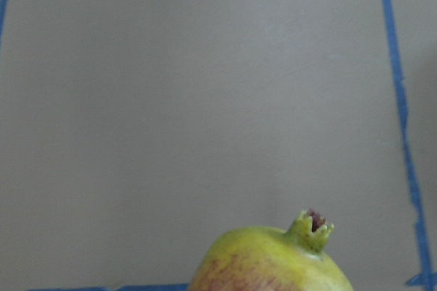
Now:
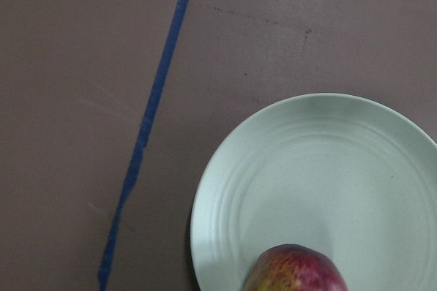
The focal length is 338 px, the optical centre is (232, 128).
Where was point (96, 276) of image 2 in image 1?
[411, 202]
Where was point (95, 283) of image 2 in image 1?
[412, 208]
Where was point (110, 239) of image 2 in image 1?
[408, 166]
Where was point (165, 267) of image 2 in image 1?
out of view
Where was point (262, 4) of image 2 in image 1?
out of view
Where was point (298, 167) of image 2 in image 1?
out of view
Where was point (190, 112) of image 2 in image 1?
[428, 40]
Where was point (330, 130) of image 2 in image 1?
out of view
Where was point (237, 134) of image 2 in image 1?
out of view
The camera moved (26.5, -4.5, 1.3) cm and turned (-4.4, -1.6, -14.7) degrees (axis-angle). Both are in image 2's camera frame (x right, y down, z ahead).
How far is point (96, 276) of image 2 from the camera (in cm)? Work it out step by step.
In image 1: (411, 202)
Lens distortion: small
With the camera's turn undone = (411, 202) rotated by (4.4, 1.6, 14.7) degrees = (398, 220)
Parallax in x = 398 - 96 = 302 px
Pixels from centre = 398 - 232 = 166 px
Depth = (focal length · move right - pixels from centre · move ahead) / parallax = (338 · 26.5 - 166 · 1.3) / 302 = (8957 - 215.8) / 302 = 8741.2 / 302 = 28.9 cm
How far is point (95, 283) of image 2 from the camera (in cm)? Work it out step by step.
In image 1: (412, 208)
Lens distortion: small
With the camera's turn undone = (412, 208) rotated by (4.4, 1.6, 14.7) degrees = (397, 226)
Parallax in x = 397 - 95 = 302 px
Pixels from centre = 397 - 232 = 165 px
Depth = (focal length · move right - pixels from centre · move ahead) / parallax = (338 · 26.5 - 165 · 1.3) / 302 = (8957 - 214.5) / 302 = 8742.5 / 302 = 28.9 cm
